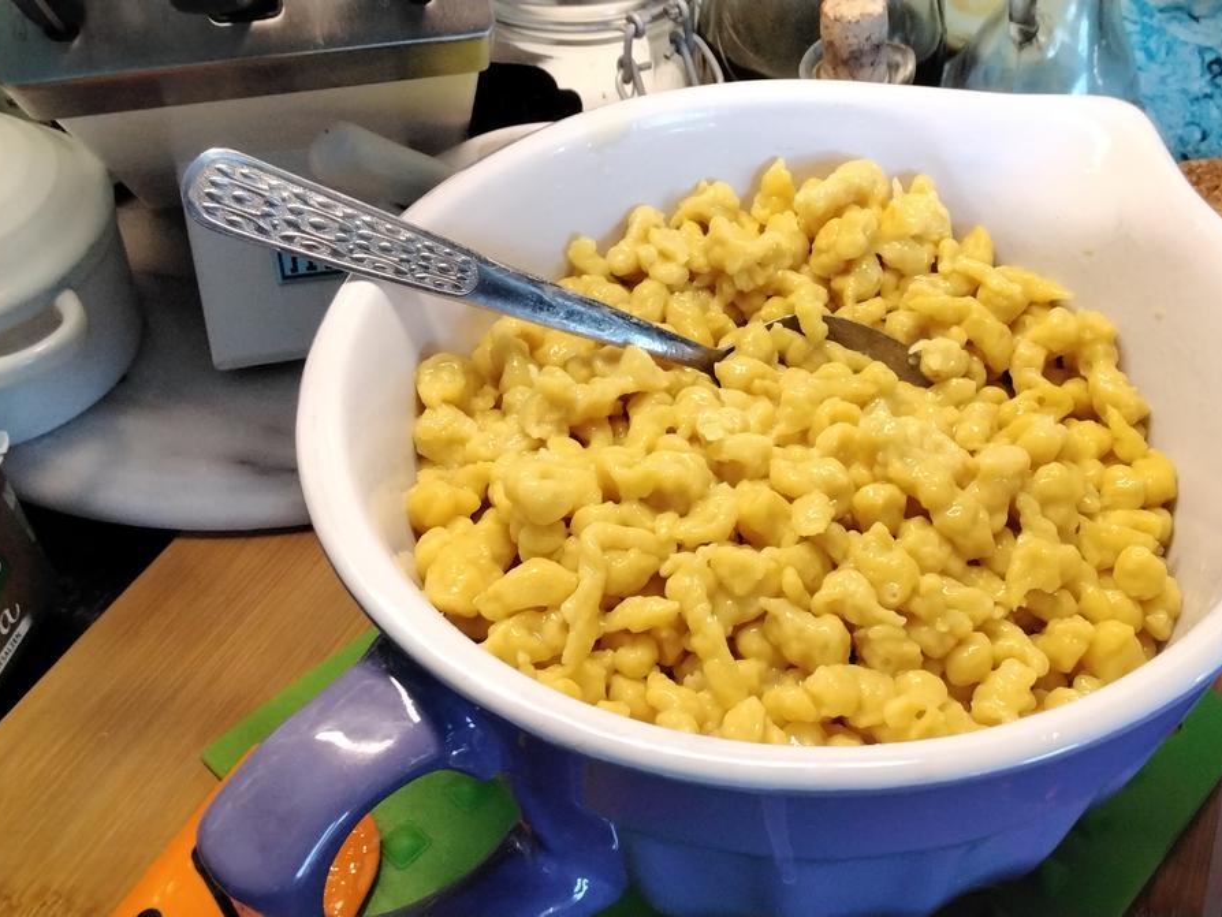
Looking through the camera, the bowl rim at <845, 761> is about 31.7 cm away.
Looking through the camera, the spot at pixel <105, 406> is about 55.2 cm away.
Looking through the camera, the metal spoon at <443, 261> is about 39.8 cm away.
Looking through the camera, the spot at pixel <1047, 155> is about 45.9 cm away.
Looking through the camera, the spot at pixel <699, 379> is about 44.0 cm away.
